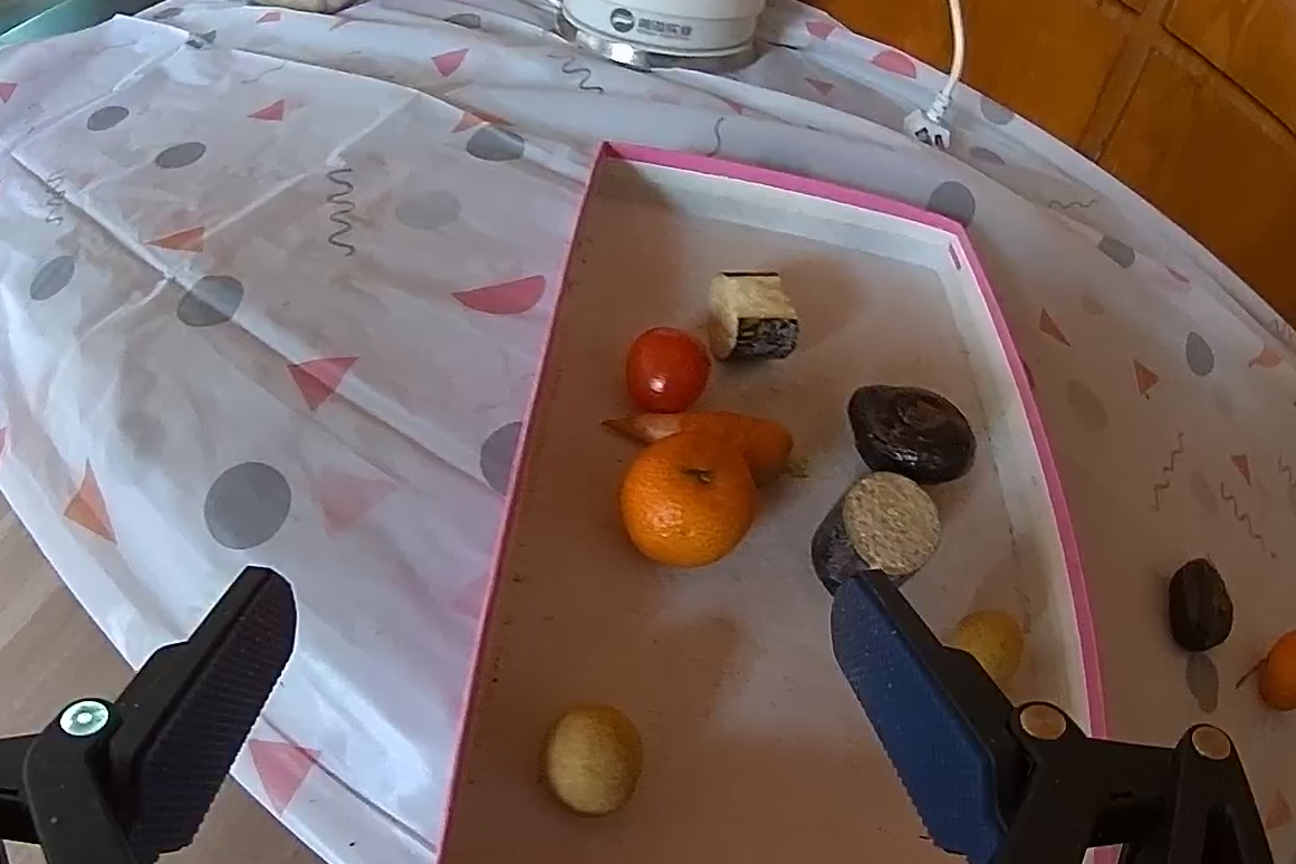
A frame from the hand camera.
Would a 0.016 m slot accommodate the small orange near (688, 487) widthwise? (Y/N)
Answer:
N
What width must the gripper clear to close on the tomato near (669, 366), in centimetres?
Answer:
2.9
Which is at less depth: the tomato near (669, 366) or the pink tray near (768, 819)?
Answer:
pink tray
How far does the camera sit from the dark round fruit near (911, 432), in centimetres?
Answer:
21.0
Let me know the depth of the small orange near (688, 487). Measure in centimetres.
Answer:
18.3
